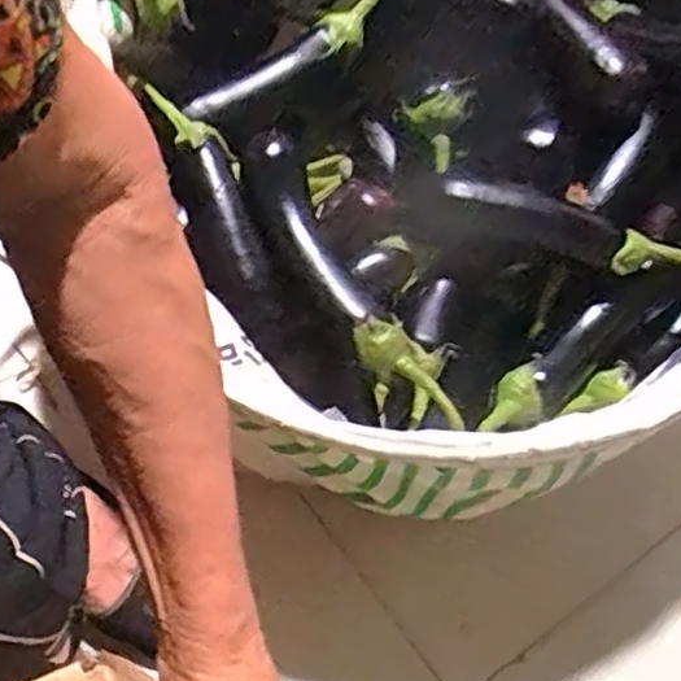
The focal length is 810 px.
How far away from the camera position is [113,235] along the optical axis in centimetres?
31.4

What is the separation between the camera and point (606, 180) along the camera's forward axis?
734mm

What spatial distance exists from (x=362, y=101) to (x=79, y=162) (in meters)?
0.52

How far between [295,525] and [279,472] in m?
0.07

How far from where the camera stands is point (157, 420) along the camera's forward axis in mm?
325

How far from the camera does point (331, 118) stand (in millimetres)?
827

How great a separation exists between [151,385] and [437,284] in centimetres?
40.6

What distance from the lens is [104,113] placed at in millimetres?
304

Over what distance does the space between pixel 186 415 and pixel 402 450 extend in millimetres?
191

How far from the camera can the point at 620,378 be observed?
0.69 metres

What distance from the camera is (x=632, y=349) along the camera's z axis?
70.1cm

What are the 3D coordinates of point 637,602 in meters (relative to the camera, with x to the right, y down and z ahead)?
(0.228, 0.212, 0.682)

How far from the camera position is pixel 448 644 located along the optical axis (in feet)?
2.13

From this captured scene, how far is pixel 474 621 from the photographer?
0.66m

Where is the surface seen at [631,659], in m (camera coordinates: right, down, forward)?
(0.218, 0.252, 0.663)

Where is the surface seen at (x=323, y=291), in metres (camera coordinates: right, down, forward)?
(-0.019, -0.035, 0.631)
